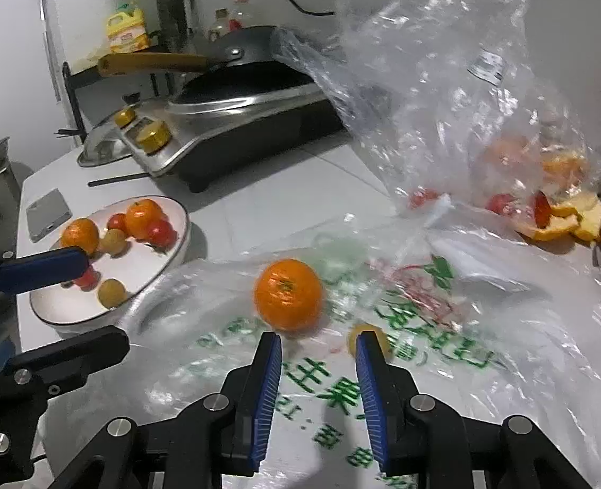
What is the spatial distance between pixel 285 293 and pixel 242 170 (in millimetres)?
264

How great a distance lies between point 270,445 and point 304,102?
0.360m

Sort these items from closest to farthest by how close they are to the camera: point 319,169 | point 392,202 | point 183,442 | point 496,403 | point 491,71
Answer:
point 183,442 < point 496,403 < point 491,71 < point 392,202 < point 319,169

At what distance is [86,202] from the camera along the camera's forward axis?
0.425 metres

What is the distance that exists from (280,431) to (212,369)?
0.061 m

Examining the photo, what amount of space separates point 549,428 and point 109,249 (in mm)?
373

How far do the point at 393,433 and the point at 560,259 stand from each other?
0.892 feet

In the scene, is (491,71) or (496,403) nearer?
(496,403)

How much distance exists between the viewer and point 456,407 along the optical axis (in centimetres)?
15.5

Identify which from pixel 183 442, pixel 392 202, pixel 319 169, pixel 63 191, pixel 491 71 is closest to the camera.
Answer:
pixel 183 442

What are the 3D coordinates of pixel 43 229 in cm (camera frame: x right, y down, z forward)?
(-37.3, -2.5, 36.7)

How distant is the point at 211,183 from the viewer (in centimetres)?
40.1

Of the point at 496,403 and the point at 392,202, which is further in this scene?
the point at 392,202

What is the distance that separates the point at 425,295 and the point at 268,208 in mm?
191

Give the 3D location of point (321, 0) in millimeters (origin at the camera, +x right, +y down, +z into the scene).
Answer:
(38, -536, 573)

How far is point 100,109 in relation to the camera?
1046 mm

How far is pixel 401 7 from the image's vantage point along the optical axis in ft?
0.731

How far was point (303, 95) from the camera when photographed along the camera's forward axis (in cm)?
38.5

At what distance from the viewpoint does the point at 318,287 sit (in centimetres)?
20.3

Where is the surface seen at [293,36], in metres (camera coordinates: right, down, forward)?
(-0.013, -0.303, 0.410)

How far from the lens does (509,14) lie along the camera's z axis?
0.631 feet

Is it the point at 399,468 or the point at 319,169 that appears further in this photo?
the point at 319,169

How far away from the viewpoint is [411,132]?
0.279 meters
